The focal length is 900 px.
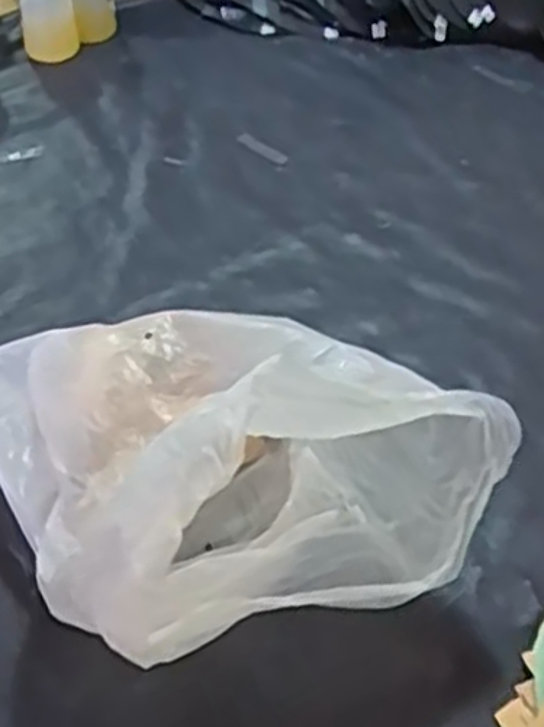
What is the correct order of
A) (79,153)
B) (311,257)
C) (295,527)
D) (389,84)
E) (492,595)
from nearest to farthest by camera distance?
1. (295,527)
2. (492,595)
3. (311,257)
4. (79,153)
5. (389,84)

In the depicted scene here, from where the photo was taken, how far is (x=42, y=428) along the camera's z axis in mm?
586

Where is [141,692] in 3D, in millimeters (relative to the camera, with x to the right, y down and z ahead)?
(-75, 186, 536)

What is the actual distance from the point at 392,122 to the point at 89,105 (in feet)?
1.11

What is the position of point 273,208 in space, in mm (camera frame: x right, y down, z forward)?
(1, -150, 856)

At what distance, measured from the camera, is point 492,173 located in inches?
35.95

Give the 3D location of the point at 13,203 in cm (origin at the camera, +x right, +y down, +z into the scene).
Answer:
(-24.6, -15.1, 83.6)

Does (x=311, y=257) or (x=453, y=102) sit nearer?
(x=311, y=257)

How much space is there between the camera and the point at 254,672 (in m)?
0.54

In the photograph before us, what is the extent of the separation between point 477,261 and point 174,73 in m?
0.46

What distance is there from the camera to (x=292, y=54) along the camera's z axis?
108.8cm

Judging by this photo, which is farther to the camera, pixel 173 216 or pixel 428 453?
pixel 173 216

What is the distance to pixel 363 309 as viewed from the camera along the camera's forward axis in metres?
0.77

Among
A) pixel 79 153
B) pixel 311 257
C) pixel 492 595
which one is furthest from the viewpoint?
pixel 79 153

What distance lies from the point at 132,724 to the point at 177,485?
0.580 ft

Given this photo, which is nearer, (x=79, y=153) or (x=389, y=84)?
(x=79, y=153)

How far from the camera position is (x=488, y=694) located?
0.55 m

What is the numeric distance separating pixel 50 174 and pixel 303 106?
0.30 metres

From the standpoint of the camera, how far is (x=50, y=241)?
80.5 centimetres

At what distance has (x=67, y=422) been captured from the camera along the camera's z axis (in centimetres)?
57.4

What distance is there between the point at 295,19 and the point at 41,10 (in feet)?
1.04

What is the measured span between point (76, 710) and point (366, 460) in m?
0.22

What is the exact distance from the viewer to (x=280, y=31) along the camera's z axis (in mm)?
1110
